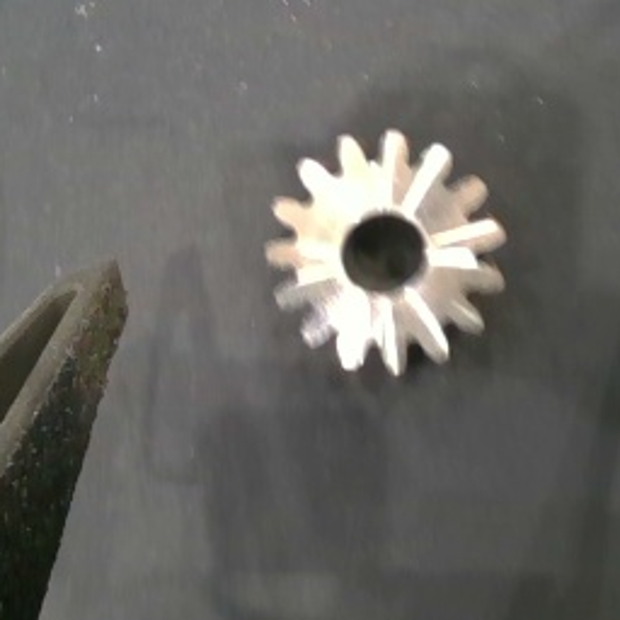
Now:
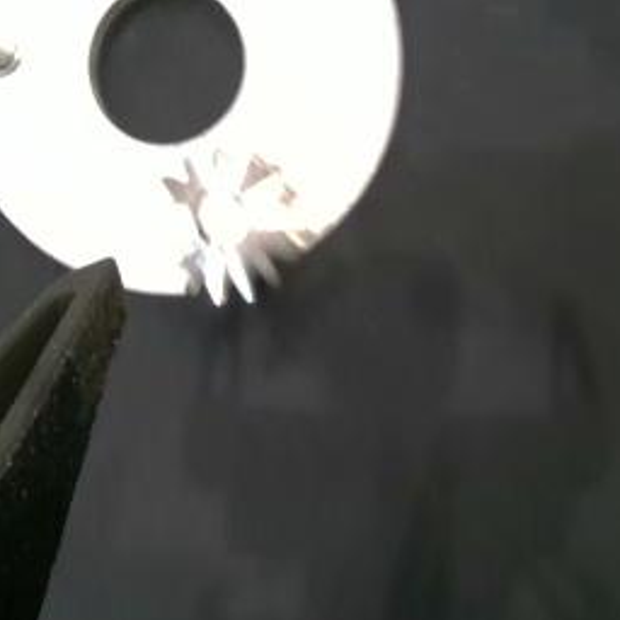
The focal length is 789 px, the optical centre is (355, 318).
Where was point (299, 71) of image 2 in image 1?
out of view
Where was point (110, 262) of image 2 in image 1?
on the gripper
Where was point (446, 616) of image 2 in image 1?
out of view
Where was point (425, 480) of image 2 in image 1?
out of view
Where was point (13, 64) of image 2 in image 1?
out of view
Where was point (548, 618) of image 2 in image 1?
out of view
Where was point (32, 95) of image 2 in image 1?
out of view
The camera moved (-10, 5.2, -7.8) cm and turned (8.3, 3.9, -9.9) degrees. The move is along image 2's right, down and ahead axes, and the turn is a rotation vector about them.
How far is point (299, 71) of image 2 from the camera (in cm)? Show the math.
Same point in image 1: out of view, so can't triangulate
Estimated depth ~ 23.9 cm
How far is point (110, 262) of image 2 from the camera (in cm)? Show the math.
Same point in image 1: it moves with the camera, so can't triangulate
Estimated depth ~ 12.5 cm
